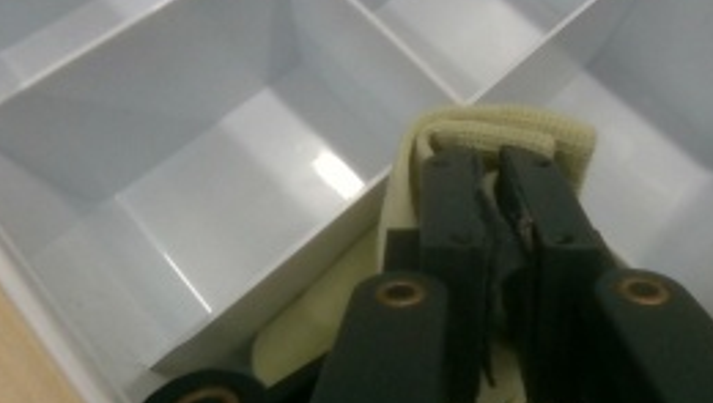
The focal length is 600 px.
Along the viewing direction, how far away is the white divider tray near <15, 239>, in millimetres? Roughly 98 mm.
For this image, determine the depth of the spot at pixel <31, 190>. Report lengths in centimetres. The spot at pixel <31, 190> sits about 14.0 cm away.
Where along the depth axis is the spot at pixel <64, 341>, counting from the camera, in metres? Approximately 0.084 m.
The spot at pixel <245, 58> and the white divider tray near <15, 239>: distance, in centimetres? I get 8.5 cm.
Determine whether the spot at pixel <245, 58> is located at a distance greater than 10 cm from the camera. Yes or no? yes
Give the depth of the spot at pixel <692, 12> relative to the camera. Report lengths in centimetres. Roughly 14.9 cm from the viewpoint.
